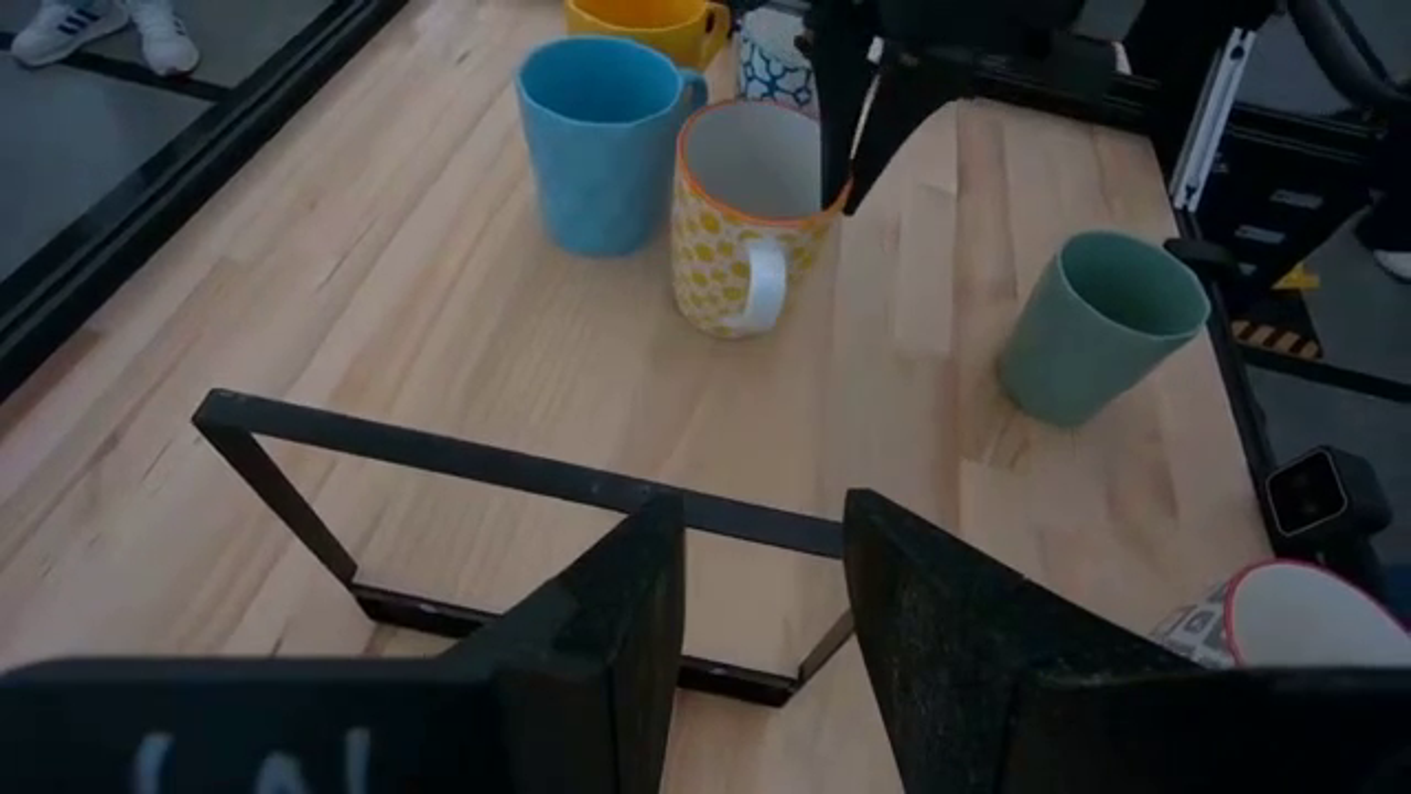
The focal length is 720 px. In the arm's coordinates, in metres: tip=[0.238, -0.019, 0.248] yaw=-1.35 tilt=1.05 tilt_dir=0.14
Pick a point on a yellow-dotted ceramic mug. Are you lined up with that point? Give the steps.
Yellow-dotted ceramic mug: at (746, 221)
Going straight down, the gripper lands: below the image
Error right in the image ≈ 0.018 m
Error up in the image ≈ 0.210 m
Image right, in the arm's axes = (cos(yaw), sin(yaw)) = (cos(-1.35), sin(-1.35)) = (0.219, -0.976)
Image up, in the arm's axes = (-sin(yaw), cos(yaw)) = (0.976, 0.219)
Move = error right × image right + error up × image up = 0.018 × (0.219, -0.976) + 0.210 × (0.976, 0.219) = (0.209, 0.028) m
Goal = tip + move = (0.238, -0.019) + (0.209, 0.028) = (0.447, 0.009) m
Length of the move = √(0.209² + 0.028²) = 0.211 m
Lined up (within 0.02 m)? 0.211 ≥ 0.02, so no
